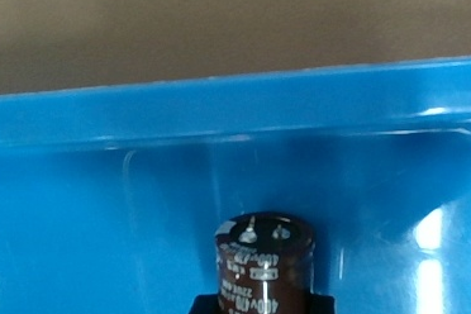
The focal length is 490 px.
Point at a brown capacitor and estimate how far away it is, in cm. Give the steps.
Pixel: (262, 296)
Edges: (218, 298), (308, 298)
Apparent size = 308 − 218 = 90 px
Physical size ≈ 2.6 cm
Distance from the camera = focal length × physical size / apparent size = 490 × 2.6 / 90 = 14.2 cm
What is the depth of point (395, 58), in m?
0.144
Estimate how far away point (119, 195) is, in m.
0.168
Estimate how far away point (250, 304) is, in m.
0.139
